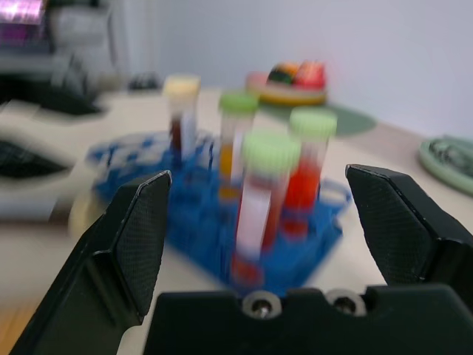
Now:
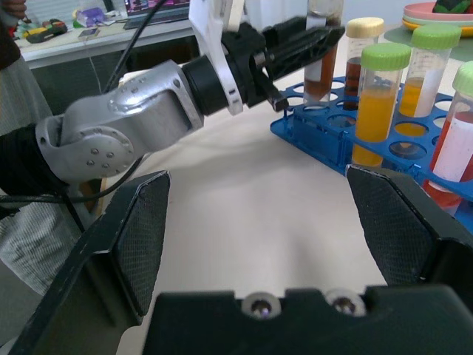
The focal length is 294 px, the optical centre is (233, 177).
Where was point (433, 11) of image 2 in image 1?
[268, 79]
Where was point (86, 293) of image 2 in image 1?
on the gripper
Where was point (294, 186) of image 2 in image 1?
hidden
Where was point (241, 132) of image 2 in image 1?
[52, 194]
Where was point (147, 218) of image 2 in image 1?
on the gripper
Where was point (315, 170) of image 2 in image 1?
hidden
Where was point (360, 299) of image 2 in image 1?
on the gripper
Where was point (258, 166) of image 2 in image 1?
[59, 241]
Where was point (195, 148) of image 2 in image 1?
out of view
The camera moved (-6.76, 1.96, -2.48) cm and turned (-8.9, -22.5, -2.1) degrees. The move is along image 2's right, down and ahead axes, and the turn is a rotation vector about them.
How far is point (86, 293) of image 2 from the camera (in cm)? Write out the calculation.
In image 1: it moves with the camera, so can't triangulate
Estimated depth ≈ 5.8 cm
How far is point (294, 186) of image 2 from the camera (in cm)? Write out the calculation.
In image 1: hidden, so can't triangulate
Estimated depth ≈ 27.4 cm
